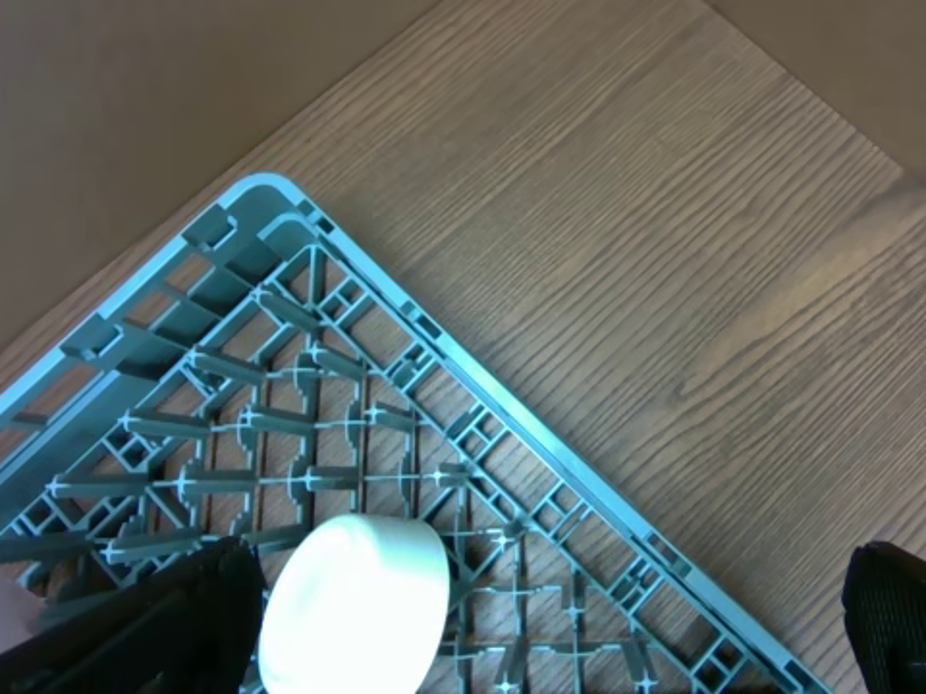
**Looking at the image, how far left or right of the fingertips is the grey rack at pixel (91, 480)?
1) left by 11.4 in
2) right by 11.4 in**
1)

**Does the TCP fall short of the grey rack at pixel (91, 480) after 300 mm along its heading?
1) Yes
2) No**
2)

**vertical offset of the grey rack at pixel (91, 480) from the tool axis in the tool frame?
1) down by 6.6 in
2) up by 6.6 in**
1)

